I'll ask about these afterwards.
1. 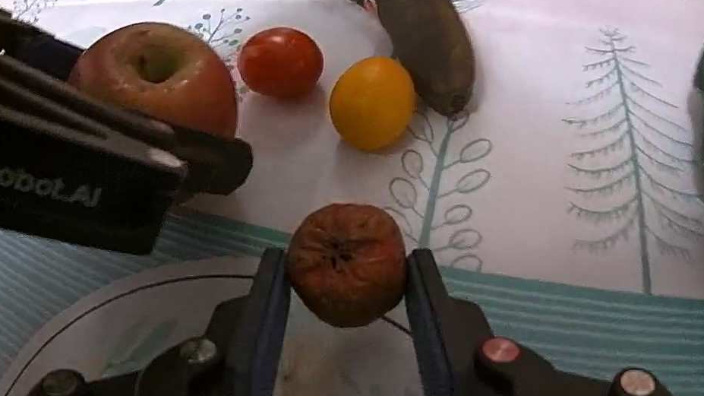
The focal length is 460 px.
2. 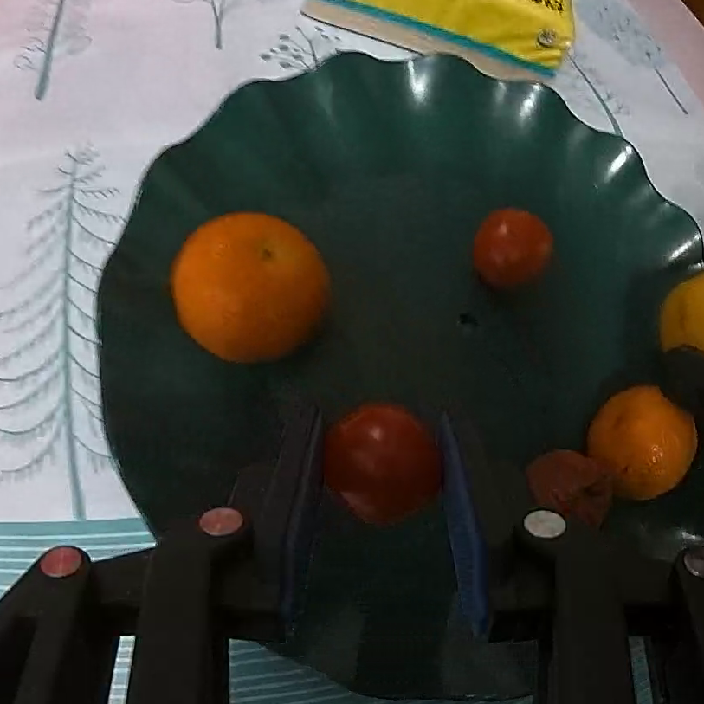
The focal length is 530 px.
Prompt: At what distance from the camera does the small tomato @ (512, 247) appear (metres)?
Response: 0.18 m

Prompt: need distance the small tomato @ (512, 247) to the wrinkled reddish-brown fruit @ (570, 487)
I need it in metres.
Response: 0.08 m

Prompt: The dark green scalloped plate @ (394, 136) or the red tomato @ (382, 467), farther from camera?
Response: the dark green scalloped plate

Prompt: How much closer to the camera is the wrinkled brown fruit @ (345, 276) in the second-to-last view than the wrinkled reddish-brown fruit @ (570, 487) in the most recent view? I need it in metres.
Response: 0.04 m

